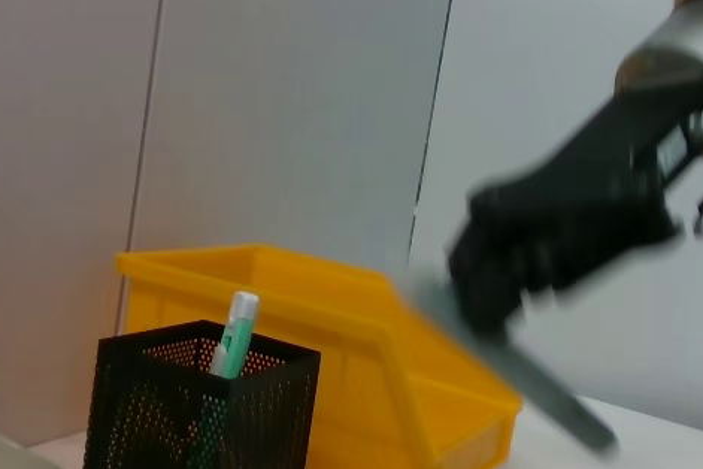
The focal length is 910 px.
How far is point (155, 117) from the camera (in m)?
0.585
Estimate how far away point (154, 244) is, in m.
0.607
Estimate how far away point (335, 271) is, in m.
0.624
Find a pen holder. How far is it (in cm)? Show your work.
Pixel: (196, 454)
Opposite edges: (88, 437), (303, 464)
Apparent size = sqrt((303 - 88)^2 + (464 - 437)^2) = 217 px
Physical size ≈ 9.7 cm
Depth = focal length * physical size / apparent size = 910 * 9.7 / 217 = 40.7 cm
